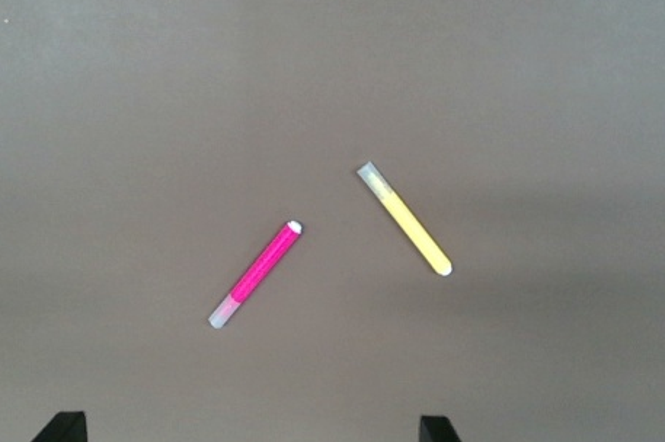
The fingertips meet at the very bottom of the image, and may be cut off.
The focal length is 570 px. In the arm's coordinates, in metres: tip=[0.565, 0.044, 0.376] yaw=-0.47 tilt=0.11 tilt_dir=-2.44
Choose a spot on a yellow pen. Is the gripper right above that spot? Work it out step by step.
Yellow pen: pixel (368, 172)
Going straight down, the gripper lands at: (298, 198)
Offset right in the picture ≈ 0.066 m
Offset up in the picture ≈ 0.026 m
Picture right, in the arm's axes = (cos(yaw), sin(yaw)) = (cos(-0.47), sin(-0.47)) = (0.892, -0.453)
Picture up, in the arm's axes = (-sin(yaw), cos(yaw)) = (0.453, 0.892)
Move = offset right × picture right + offset up × picture up = 0.066 × (0.892, -0.453) + 0.026 × (0.453, 0.892) = (0.071, -0.007) m
Goal = tip + move = (0.565, 0.044) + (0.071, -0.007) = (0.636, 0.037) m
Distance to move = √(0.071² + (-0.007)²) = 0.071 m
Lined up (within 0.02 m)? 0.071 ≥ 0.02, so no
